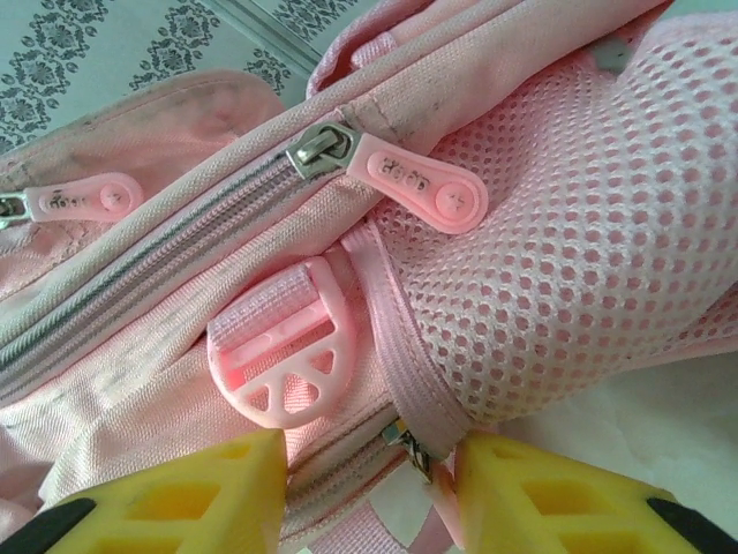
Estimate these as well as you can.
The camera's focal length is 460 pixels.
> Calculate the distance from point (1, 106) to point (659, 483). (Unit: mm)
About 840 mm, straight-line.
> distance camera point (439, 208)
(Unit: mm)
It's roughly 93 mm from the lens.
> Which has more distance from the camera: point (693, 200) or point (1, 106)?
The more distant is point (1, 106).
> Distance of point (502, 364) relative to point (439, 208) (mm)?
They're about 33 mm apart.
